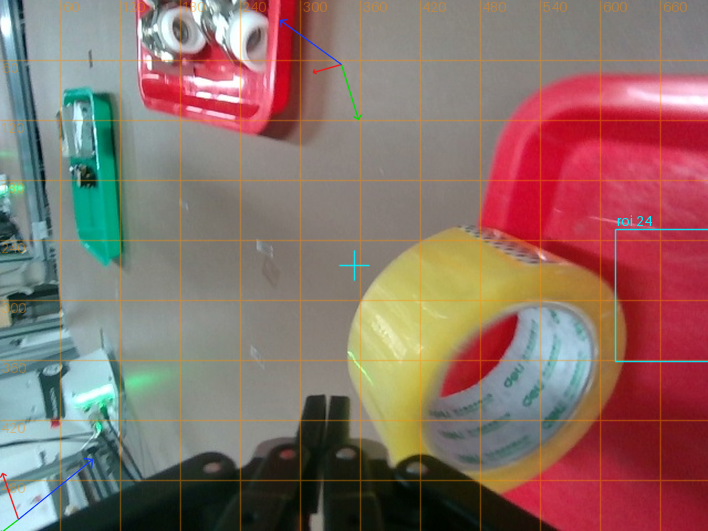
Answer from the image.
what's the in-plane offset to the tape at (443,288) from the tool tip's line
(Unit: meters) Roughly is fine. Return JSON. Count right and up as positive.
{"right_m": 0.04, "up_m": 0.05}
